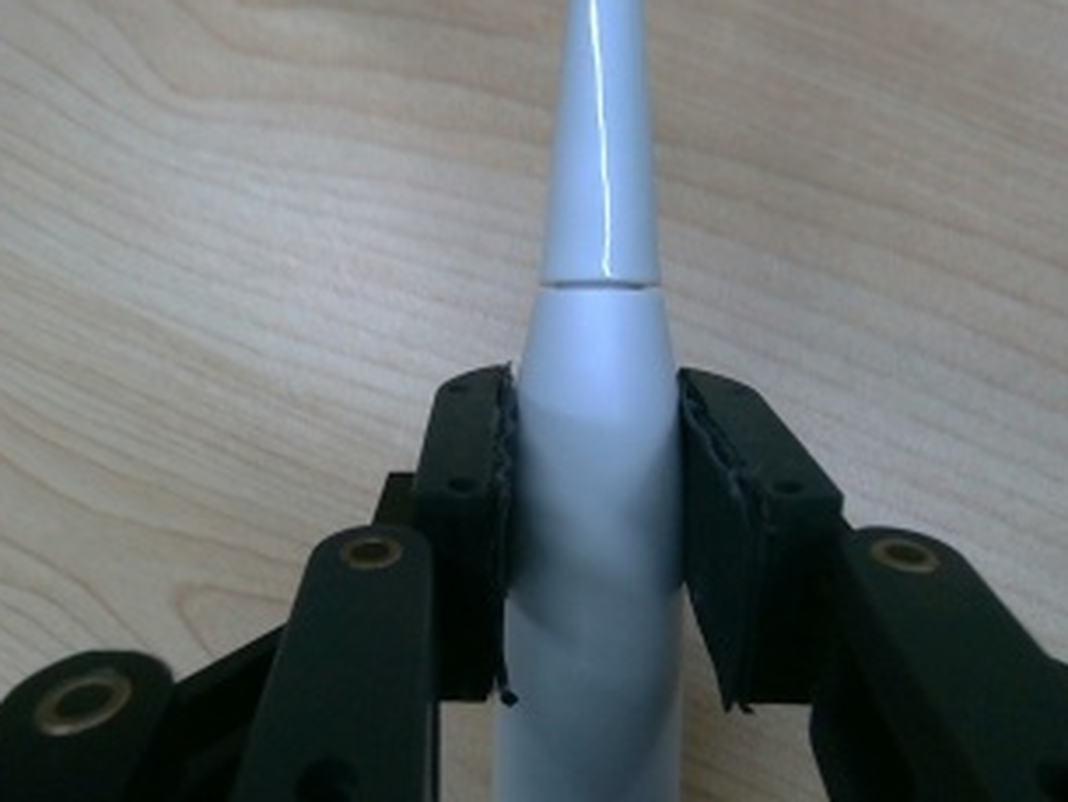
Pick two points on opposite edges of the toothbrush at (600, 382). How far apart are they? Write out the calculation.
Actual size ≈ 1.9 cm
Edge pixels: (520, 379), (674, 386)
Size in the image = √((674 - 520)² + (386 - 379)²) = 154 px
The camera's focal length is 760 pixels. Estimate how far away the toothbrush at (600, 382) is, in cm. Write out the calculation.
Distance from the camera = focal length × actual size / size in the image = 760 × 1.9 / 154 = 9.4 cm
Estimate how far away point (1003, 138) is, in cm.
14.7
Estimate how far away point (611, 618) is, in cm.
8.9
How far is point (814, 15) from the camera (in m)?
0.155
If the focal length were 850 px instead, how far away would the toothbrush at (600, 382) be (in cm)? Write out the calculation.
Distance from the camera = focal length × actual size / size in the image = 850 × 1.9 / 154 = 10.5 cm
